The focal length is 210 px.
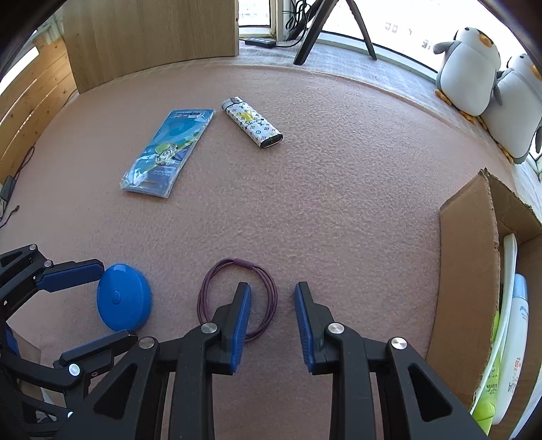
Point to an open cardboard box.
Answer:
[464,270]

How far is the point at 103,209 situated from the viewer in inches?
5.96

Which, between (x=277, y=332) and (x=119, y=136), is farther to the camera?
(x=119, y=136)

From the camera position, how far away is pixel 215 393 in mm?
102

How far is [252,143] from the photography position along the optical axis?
0.555 feet

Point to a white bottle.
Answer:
(515,338)

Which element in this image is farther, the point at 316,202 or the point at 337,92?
the point at 337,92

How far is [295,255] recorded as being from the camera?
0.134 m

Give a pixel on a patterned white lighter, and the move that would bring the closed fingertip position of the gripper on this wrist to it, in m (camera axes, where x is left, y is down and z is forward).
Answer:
(252, 123), offset (0.018, -0.135, 0.036)

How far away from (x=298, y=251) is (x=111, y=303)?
13.7 cm

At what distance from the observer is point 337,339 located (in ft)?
0.235

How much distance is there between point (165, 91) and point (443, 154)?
37.6cm

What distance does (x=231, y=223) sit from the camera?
143 millimetres

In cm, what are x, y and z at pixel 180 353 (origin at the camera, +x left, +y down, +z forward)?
(3.2, 4.2, 6.0)

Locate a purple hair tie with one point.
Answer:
[242, 262]

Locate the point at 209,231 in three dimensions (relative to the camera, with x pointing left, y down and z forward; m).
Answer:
(0.043, -0.002, 0.141)

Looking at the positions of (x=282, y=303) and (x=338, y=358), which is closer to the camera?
(x=338, y=358)

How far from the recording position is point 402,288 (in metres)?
0.123

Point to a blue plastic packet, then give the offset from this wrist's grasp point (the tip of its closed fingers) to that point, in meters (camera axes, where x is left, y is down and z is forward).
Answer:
(168, 149), offset (0.095, -0.115, 0.032)

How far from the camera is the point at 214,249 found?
0.136 meters

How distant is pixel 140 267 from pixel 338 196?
0.158m

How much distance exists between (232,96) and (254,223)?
0.167 meters
